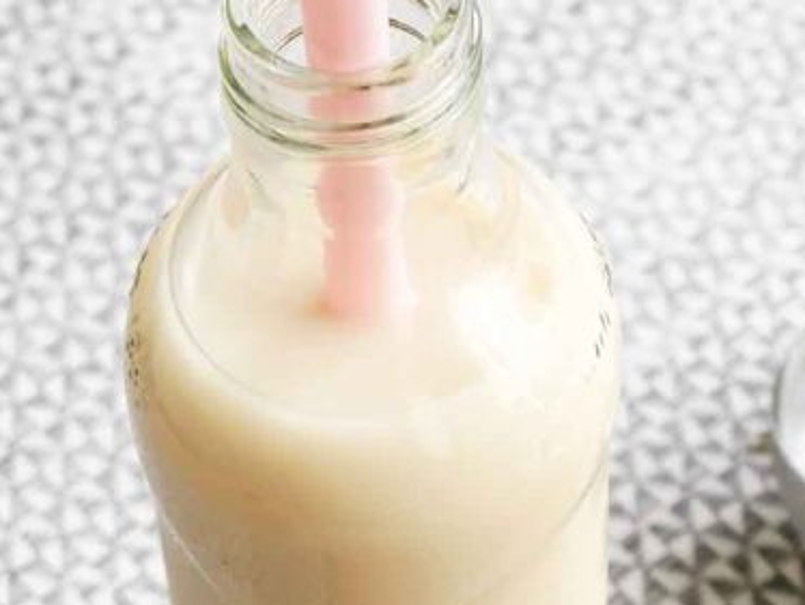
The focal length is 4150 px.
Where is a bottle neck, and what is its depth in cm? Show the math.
Position in the image: (354, 106)
Edges: (222, 69), (483, 69)
Span in pixels = 483 - 222 = 261 px
Real span ~ 3.7 cm
Depth = focal length * real span / span in pixels = 4150 * 3.7 / 261 = 58.8 cm
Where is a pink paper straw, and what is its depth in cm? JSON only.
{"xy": [345, 31], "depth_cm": 57.8}
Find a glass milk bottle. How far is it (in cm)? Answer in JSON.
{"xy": [382, 550], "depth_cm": 61.2}
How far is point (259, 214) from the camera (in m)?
0.611
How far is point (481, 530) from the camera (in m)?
0.616
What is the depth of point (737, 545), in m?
0.795
